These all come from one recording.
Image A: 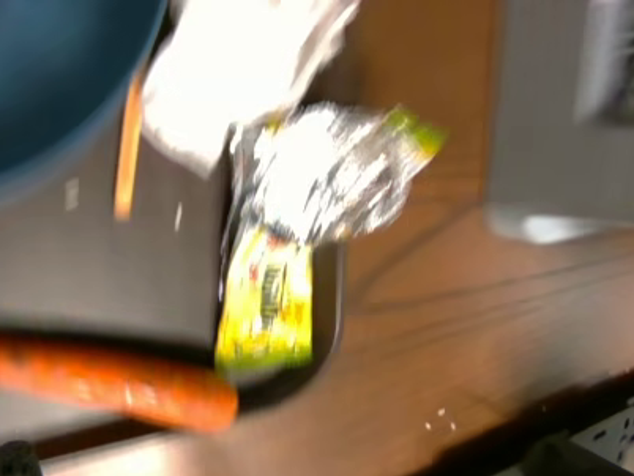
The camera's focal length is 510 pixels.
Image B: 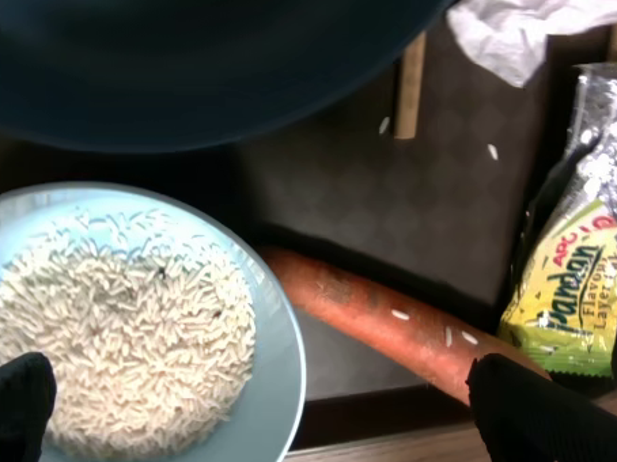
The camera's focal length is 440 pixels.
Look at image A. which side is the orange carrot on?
Left.
